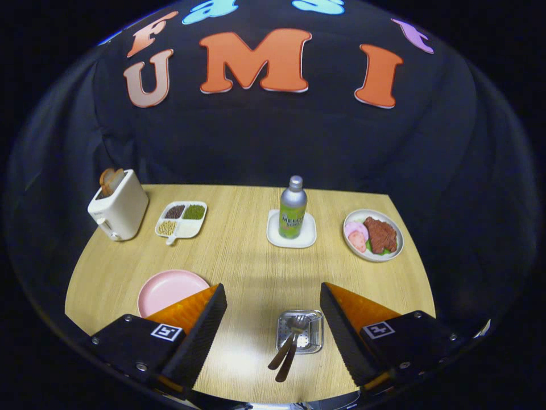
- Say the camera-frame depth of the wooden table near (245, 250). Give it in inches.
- Roughly 18.0 inches.
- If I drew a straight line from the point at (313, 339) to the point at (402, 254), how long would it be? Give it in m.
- Around 0.369 metres, point to point.
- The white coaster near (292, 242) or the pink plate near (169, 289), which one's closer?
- The pink plate is in front.
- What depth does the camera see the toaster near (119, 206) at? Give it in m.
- It's about 0.393 metres away.
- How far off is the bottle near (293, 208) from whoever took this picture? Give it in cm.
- Depth: 39.9 centimetres.
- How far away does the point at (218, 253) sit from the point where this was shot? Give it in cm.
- The camera is 44.6 centimetres from the point at (218, 253).
